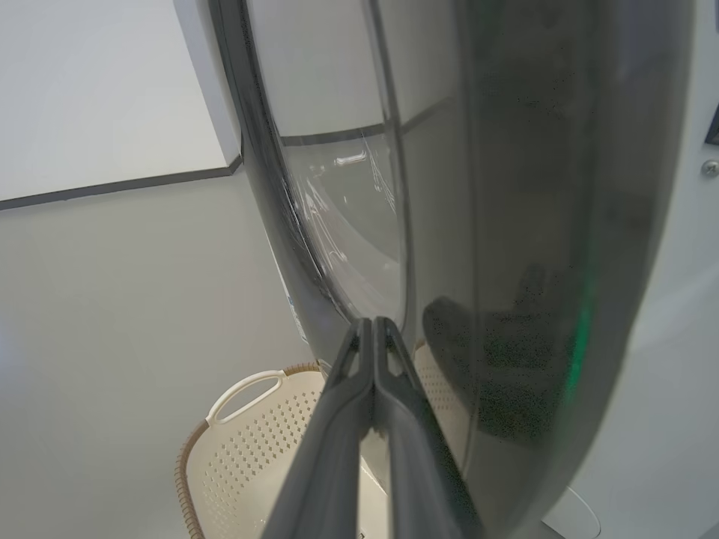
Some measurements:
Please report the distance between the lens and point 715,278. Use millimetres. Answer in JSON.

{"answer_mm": 165}

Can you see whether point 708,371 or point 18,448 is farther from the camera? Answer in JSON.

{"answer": "point 18,448"}

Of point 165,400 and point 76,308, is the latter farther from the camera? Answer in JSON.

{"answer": true}

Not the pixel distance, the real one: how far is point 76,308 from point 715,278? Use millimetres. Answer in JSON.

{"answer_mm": 1102}

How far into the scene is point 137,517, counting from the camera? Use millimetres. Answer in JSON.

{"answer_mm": 452}

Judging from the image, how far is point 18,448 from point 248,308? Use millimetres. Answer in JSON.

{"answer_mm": 432}

